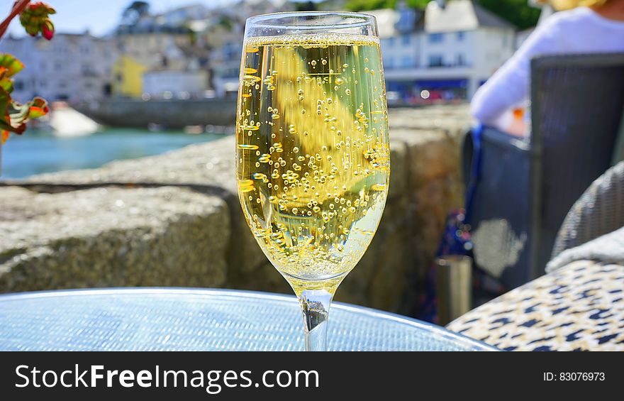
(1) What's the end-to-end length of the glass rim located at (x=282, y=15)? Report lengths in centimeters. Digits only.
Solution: 5
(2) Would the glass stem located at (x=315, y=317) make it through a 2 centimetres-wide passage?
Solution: Yes
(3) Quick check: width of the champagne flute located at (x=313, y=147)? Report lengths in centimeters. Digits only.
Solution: 6
